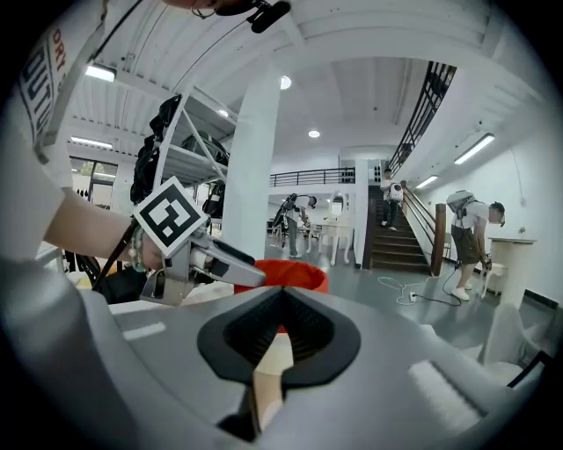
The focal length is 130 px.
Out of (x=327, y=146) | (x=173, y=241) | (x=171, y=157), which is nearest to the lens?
(x=173, y=241)

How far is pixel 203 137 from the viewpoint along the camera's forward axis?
790 millimetres

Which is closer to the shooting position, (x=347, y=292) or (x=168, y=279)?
(x=168, y=279)

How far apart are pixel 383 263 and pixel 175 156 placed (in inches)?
126.53

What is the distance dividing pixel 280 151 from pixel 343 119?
366.3cm

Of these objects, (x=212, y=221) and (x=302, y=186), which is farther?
(x=302, y=186)

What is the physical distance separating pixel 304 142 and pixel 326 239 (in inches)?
203.63

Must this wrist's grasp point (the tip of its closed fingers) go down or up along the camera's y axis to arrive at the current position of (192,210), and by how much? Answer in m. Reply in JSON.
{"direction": "up", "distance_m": 0.065}

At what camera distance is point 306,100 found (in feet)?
13.49

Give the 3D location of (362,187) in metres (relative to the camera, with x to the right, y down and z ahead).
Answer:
(1.548, -0.668, 2.377)

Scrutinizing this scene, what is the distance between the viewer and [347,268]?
2246 mm

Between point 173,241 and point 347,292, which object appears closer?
point 173,241

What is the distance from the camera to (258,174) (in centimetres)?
91.3

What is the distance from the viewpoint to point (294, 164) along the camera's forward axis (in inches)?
272.84

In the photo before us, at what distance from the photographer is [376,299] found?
1.20 metres

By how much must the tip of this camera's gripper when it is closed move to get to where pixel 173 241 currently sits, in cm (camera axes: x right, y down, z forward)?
(-11.3, -3.1, 1.2)

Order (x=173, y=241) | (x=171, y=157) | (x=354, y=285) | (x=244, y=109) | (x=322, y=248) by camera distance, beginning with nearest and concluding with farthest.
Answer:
1. (x=173, y=241)
2. (x=171, y=157)
3. (x=244, y=109)
4. (x=354, y=285)
5. (x=322, y=248)

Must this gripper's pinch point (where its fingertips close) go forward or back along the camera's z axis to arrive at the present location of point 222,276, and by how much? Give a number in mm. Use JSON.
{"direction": "forward", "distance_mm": 50}

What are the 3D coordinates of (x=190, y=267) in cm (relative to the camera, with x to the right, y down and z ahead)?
(-11.9, 5.9, 14.2)

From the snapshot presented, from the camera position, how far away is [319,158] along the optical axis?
21.451 ft

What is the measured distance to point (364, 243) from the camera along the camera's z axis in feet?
7.07

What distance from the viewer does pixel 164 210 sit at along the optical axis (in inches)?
4.59

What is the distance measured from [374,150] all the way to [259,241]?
7.74m

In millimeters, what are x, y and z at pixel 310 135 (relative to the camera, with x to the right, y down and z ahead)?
(1235, -4178, 5780)

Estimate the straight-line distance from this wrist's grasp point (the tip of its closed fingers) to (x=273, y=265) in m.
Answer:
0.23

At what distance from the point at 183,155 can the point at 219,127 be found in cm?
55.6

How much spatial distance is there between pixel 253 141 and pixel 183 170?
0.75 m
